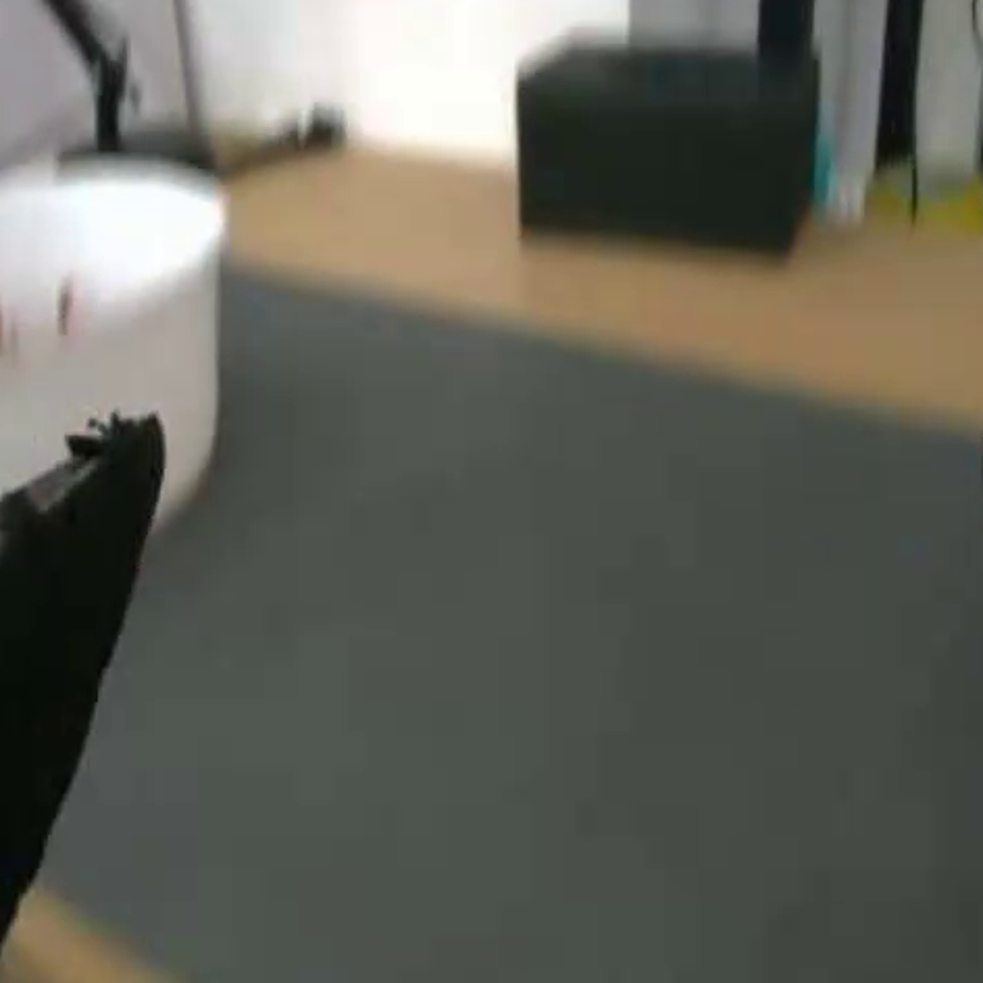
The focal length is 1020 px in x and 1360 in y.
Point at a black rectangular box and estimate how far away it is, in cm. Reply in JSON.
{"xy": [654, 142], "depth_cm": 72.1}
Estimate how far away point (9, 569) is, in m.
0.09
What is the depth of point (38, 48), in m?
1.21
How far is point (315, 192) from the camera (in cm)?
92.0
